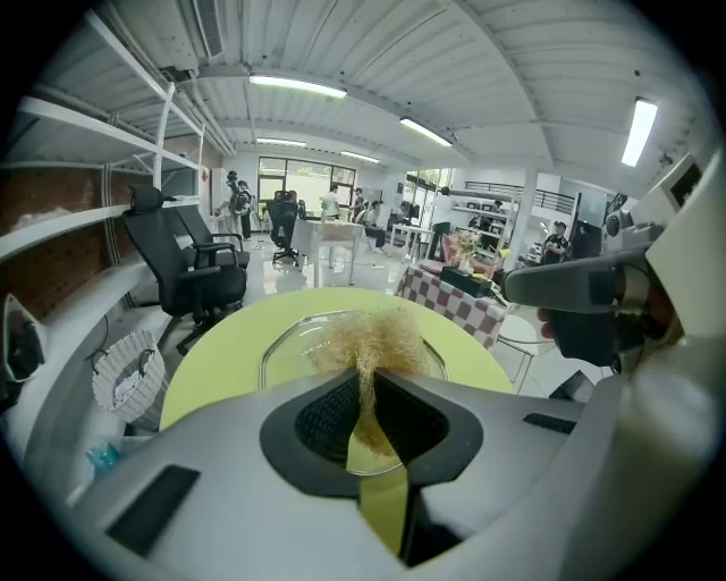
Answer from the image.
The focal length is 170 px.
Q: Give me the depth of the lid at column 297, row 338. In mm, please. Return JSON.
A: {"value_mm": 302}
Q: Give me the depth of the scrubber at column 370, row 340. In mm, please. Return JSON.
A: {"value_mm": 111}
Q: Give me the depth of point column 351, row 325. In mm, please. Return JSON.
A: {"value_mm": 116}
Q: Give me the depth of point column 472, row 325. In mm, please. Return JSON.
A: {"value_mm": 757}
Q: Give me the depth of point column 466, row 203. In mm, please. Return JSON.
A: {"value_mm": 3770}
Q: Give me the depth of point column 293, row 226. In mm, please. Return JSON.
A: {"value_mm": 2430}
